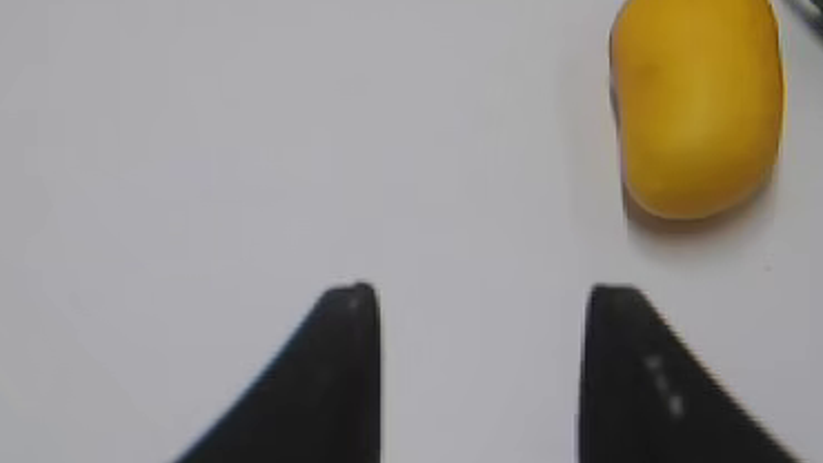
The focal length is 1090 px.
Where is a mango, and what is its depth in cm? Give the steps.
Location: (699, 79)
Opposite edges: (614, 96), (782, 77)
Apparent size = sqrt((782 - 614)**2 + (96 - 77)**2) = 169 px
Actual size ~ 6.1 cm
Depth = focal length * actual size / apparent size = 1090 * 6.1 / 169 = 39.3 cm
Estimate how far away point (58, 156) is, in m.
0.434
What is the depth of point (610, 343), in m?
0.102
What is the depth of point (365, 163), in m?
0.430
